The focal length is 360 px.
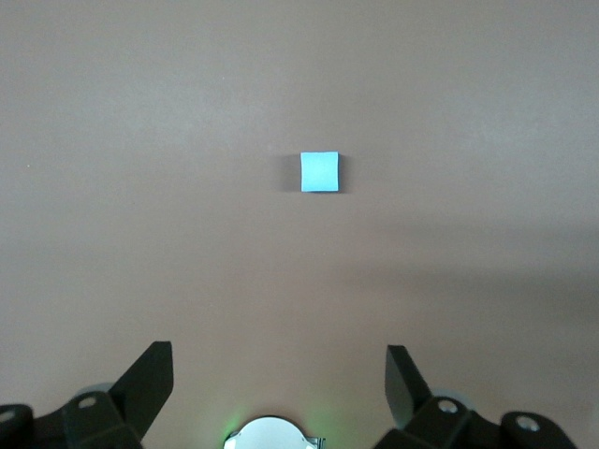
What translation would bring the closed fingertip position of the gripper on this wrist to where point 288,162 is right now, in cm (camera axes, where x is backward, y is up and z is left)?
(-46.8, 17.8, 1.4)

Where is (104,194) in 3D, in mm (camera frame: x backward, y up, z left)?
(-651, 62, 358)

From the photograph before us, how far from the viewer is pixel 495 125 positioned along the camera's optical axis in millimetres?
611

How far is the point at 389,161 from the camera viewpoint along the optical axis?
62.6cm

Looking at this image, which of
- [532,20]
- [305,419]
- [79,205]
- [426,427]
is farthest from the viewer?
[305,419]

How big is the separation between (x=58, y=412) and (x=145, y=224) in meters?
0.596

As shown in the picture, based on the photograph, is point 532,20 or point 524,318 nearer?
point 532,20

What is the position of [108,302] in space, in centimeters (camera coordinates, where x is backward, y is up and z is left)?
(-68.4, -14.1, 36.9)

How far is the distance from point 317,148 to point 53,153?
1.545 feet

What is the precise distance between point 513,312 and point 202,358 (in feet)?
1.933

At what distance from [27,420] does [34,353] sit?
78.1cm

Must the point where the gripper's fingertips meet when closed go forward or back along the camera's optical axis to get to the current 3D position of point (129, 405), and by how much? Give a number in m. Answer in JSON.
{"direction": "back", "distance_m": 0.049}

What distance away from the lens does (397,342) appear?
0.679 m

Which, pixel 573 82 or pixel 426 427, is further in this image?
pixel 573 82

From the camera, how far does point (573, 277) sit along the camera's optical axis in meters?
0.647

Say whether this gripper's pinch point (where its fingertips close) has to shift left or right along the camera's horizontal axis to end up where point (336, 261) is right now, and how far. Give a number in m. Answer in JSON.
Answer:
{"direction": "right", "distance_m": 0.072}

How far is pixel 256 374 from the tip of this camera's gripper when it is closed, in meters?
0.583

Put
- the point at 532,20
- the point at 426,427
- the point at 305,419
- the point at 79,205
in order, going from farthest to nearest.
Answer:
the point at 305,419 > the point at 79,205 > the point at 532,20 > the point at 426,427

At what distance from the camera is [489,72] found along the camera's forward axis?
598 mm

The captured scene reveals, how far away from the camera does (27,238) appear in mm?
669

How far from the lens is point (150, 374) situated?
0.129 meters

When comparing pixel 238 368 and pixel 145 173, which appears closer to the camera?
pixel 145 173

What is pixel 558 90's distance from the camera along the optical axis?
23.53 inches

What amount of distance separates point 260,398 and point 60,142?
1.971ft

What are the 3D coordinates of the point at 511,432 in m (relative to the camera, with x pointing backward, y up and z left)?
(-0.094, -0.053, -0.055)

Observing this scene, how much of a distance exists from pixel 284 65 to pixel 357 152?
0.191m

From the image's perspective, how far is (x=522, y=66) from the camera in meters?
0.594
